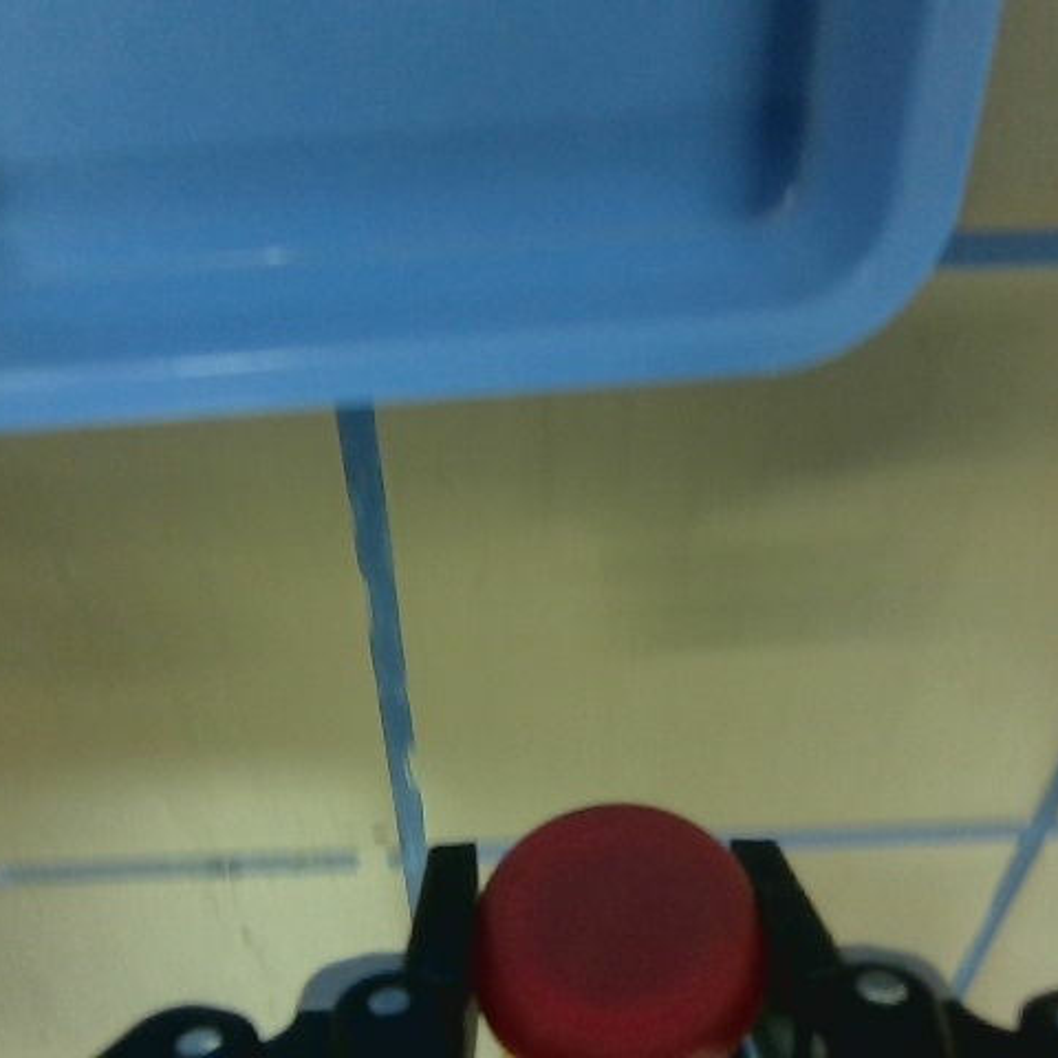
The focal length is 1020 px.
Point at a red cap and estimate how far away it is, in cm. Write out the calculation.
Pixel: (616, 920)
Endpoints: (479, 931), (759, 931)
Size in pixels = 759 − 479 = 280 px
True size ≈ 3.5 cm
Distance = focal length × true size ÷ size in pixels = 1020 × 3.5 ÷ 280 = 12.8 cm
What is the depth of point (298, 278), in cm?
23.5
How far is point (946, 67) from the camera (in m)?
0.187
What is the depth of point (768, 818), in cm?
38.3
